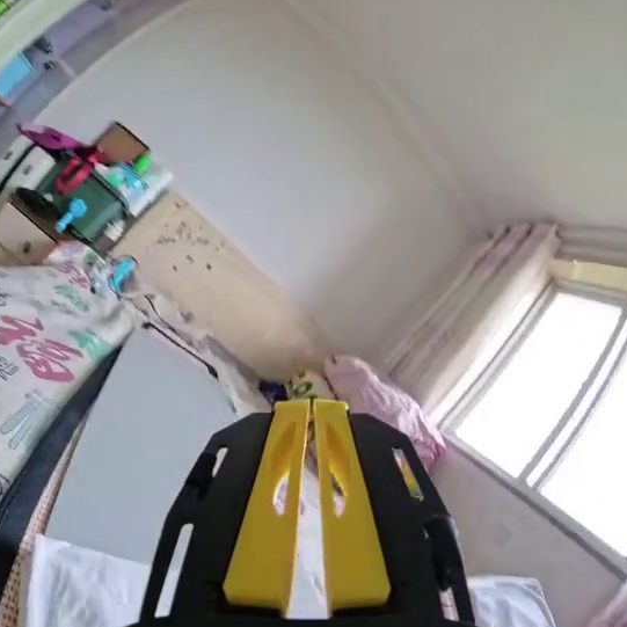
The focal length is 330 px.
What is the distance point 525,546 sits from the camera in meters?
1.45

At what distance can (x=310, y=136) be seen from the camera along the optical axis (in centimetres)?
340.6

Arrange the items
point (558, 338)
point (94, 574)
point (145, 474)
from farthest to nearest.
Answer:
point (558, 338)
point (145, 474)
point (94, 574)

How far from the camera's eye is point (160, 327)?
2.22 meters

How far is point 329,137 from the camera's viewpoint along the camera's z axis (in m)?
3.48

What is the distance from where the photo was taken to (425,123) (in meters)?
3.56

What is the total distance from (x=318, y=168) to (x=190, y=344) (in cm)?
230.1

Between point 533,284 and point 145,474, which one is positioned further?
point 533,284

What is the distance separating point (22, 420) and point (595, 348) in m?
3.75

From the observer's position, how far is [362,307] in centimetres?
382.6

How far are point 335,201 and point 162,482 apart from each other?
11.140 ft

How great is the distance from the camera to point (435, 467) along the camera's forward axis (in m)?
2.28

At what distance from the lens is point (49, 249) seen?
186.6 centimetres

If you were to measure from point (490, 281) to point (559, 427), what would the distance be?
1.70 m

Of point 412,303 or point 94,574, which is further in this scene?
point 412,303

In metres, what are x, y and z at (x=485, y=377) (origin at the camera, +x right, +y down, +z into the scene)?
(1.755, 0.575, 3.018)

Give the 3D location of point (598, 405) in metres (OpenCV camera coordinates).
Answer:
(2.368, 0.589, 2.009)

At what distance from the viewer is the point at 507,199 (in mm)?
3576

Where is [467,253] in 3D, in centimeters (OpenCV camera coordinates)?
(202.5, -87.7, 411.7)

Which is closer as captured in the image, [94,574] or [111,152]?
[94,574]

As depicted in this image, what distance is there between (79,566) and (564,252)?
4.32m

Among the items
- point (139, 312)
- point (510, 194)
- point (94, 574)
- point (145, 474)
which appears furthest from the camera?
point (510, 194)

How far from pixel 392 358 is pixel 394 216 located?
5.586 feet
